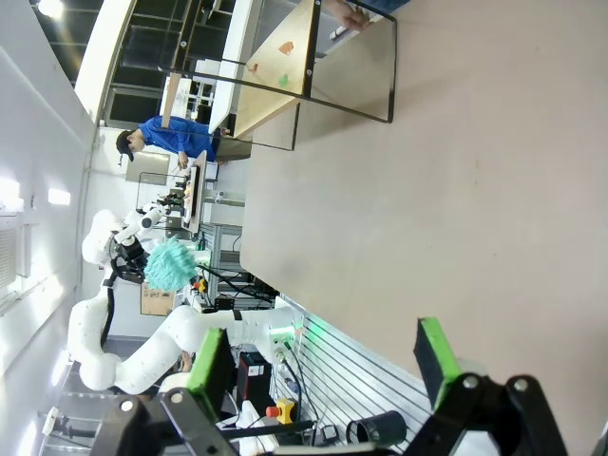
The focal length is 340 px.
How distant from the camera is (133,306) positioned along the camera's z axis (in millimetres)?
4780

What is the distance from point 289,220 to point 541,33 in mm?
698

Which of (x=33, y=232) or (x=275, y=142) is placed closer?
(x=275, y=142)

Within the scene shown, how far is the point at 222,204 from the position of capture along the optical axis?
2.94 metres

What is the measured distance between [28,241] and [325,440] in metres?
3.52

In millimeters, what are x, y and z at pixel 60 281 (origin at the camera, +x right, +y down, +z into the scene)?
(-3399, 651, 3862)

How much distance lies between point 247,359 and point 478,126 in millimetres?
2160

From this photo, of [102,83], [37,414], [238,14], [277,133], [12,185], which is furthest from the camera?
[102,83]

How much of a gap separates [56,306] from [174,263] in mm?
4339

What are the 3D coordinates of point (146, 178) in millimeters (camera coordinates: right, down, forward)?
(-2613, -938, 5183)

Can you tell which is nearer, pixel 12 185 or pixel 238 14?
pixel 238 14

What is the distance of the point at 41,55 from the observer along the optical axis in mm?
2318

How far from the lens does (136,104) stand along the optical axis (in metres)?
4.88

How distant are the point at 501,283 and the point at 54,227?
475.2 cm

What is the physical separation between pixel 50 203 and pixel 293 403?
4.04 m

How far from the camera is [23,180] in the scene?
252.2 cm

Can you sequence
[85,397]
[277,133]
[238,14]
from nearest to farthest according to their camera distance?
[277,133] → [238,14] → [85,397]

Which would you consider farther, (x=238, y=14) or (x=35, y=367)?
(x=35, y=367)

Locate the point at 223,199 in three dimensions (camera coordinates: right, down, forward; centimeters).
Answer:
(-68.8, -30.4, 282.9)

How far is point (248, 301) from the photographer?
2.59 metres

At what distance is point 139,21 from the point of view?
4.87 meters

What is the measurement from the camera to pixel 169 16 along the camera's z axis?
500.1 cm

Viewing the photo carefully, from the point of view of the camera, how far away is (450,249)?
0.40 m
